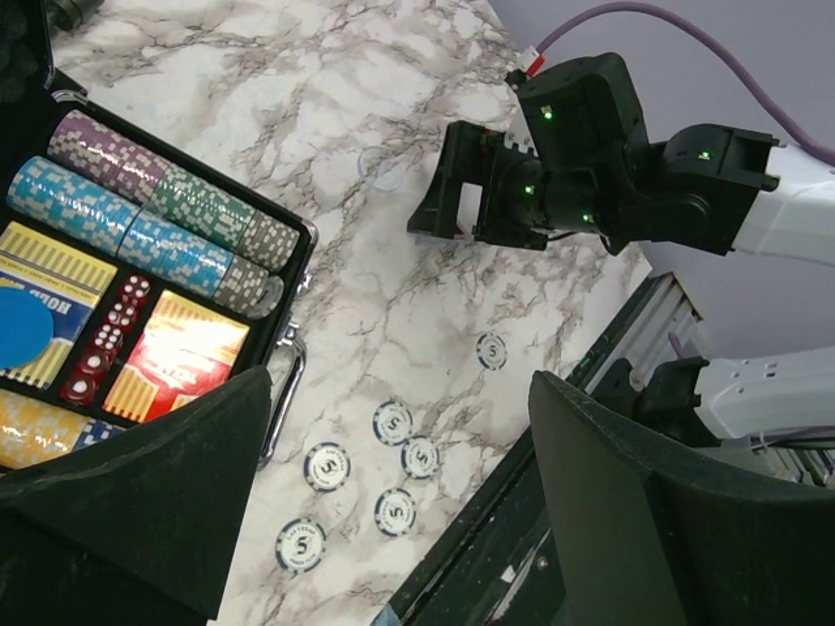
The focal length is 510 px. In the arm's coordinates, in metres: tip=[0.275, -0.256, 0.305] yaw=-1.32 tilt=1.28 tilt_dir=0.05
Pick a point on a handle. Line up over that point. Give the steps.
Handle: pixel (291, 338)
Going straight down, the gripper lands at: (207, 456)
Error right in the picture ≈ 0.046 m
Error up in the picture ≈ 0.089 m
Picture right, in the arm's axes = (cos(yaw), sin(yaw)) = (cos(-1.32), sin(-1.32)) = (0.248, -0.969)
Picture up, in the arm's axes = (-sin(yaw), cos(yaw)) = (0.969, 0.248)
Move = error right × picture right + error up × picture up = 0.046 × (0.248, -0.969) + 0.089 × (0.969, 0.248) = (0.098, -0.023) m
Target = tip + move = (0.275, -0.256) + (0.098, -0.023) = (0.373, -0.279) m
Length of the move = √(0.098² + (-0.023)²) = 0.101 m
Lined up before moving (within 0.02 m)? 0.101 ≥ 0.02, so no
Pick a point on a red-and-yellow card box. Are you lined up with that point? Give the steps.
Red-and-yellow card box: pixel (184, 355)
Going straight down, the gripper lands at: (207, 456)
Error right in the picture ≈ -0.030 m
Error up in the picture ≈ 0.065 m
Picture right, in the arm's axes = (cos(yaw), sin(yaw)) = (cos(-1.32), sin(-1.32)) = (0.248, -0.969)
Picture up, in the arm's axes = (-sin(yaw), cos(yaw)) = (0.969, 0.248)
Move = error right × picture right + error up × picture up = -0.030 × (0.248, -0.969) + 0.065 × (0.969, 0.248) = (0.056, 0.045) m
Target = tip + move = (0.275, -0.256) + (0.056, 0.045) = (0.331, -0.211) m
Length of the move = √(0.056² + 0.045²) = 0.072 m
Lined up (within 0.02 m)? 0.072 ≥ 0.02, so no
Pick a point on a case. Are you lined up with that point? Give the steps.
Case: pixel (30, 118)
Going straight down, the gripper lands at: (207, 456)
Error right in the picture ≈ -0.147 m
Error up in the picture ≈ 0.205 m
Picture right, in the arm's axes = (cos(yaw), sin(yaw)) = (cos(-1.32), sin(-1.32)) = (0.248, -0.969)
Picture up, in the arm's axes = (-sin(yaw), cos(yaw)) = (0.969, 0.248)
Move = error right × picture right + error up × picture up = -0.147 × (0.248, -0.969) + 0.205 × (0.969, 0.248) = (0.162, 0.193) m
Target = tip + move = (0.275, -0.256) + (0.162, 0.193) = (0.437, -0.063) m
Length of the move = √(0.162² + 0.193²) = 0.252 m
Lined up (within 0.02 m)? 0.252 ≥ 0.02, so no
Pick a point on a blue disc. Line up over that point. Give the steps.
Blue disc: pixel (24, 316)
Going straight down, the gripper lands at: (207, 456)
Error right in the picture ≈ -0.124 m
Error up in the picture ≈ 0.073 m
Picture right, in the arm's axes = (cos(yaw), sin(yaw)) = (cos(-1.32), sin(-1.32)) = (0.248, -0.969)
Picture up, in the arm's axes = (-sin(yaw), cos(yaw)) = (0.969, 0.248)
Move = error right × picture right + error up × picture up = -0.124 × (0.248, -0.969) + 0.073 × (0.969, 0.248) = (0.040, 0.138) m
Target = tip + move = (0.275, -0.256) + (0.040, 0.138) = (0.315, -0.118) m
Length of the move = √(0.040² + 0.138²) = 0.144 m
Lined up before moving (within 0.02 m)? 0.144 ≥ 0.02, so no
